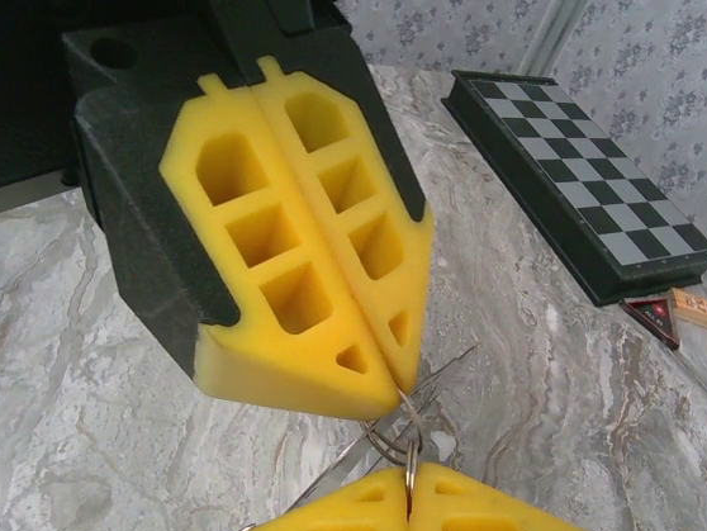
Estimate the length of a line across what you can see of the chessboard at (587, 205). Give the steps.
Real size ≈ 37.1 cm
Endpoints: (457, 71), (668, 288)
Apparent size = √((668 - 457)² + (288 - 71)²) = 303 px
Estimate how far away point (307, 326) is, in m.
0.095
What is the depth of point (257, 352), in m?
0.078
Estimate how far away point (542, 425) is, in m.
0.382
